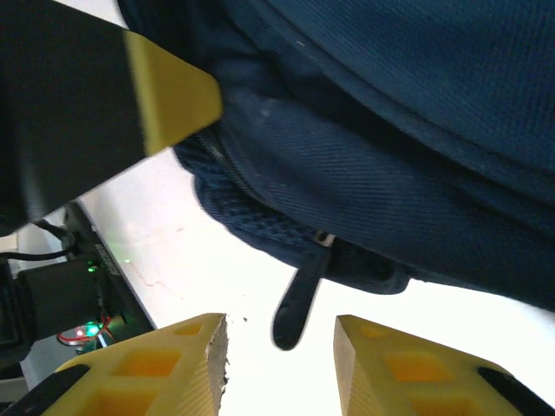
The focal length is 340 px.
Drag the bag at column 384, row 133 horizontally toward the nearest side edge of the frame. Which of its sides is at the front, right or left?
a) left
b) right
b
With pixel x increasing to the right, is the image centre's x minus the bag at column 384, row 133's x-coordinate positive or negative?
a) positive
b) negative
b
